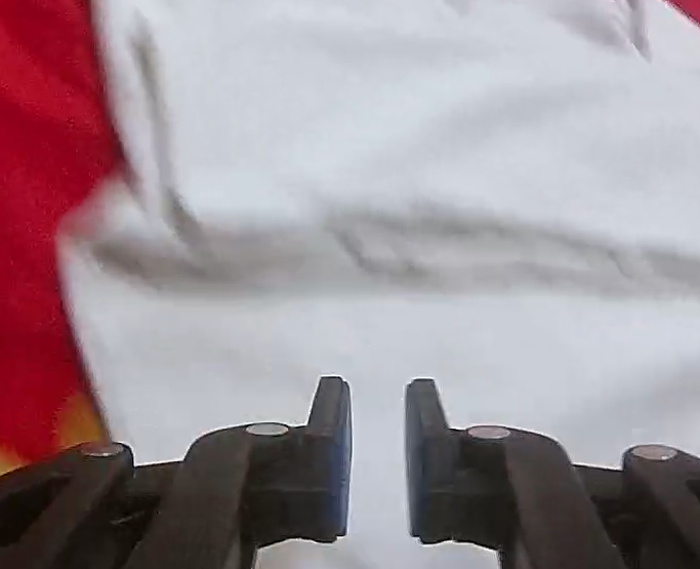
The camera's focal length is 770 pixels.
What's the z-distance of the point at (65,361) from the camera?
about 9.3 inches
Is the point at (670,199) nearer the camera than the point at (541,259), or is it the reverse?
the point at (541,259)
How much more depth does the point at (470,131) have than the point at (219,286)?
about 2.8 inches
